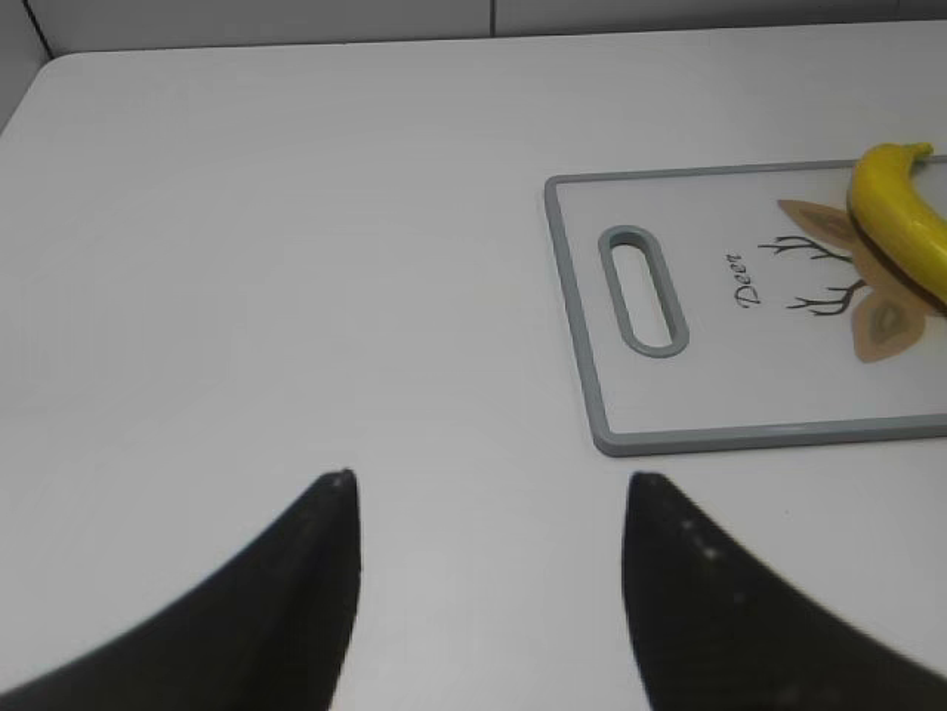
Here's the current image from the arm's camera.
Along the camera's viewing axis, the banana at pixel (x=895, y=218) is 45cm out.
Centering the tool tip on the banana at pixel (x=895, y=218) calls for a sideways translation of 25cm to the right.
